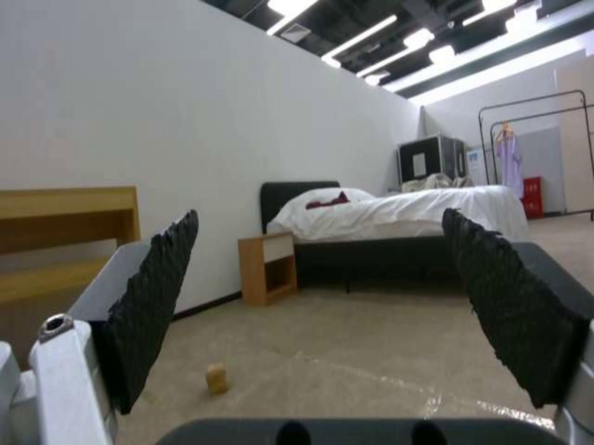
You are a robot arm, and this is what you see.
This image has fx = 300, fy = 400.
**Question:** Could you estimate how far the spot at (266, 232) is from the camera? (in m)
**Answer:** 3.17 metres.

**Question:** How far is the spot at (396, 119) from where the picture was taken? (in m)
**Answer:** 5.80 metres.

**Question:** Let me check the distance from the spot at (266, 232) to the spot at (263, 220). (in m)
**Answer:** 0.10 metres.

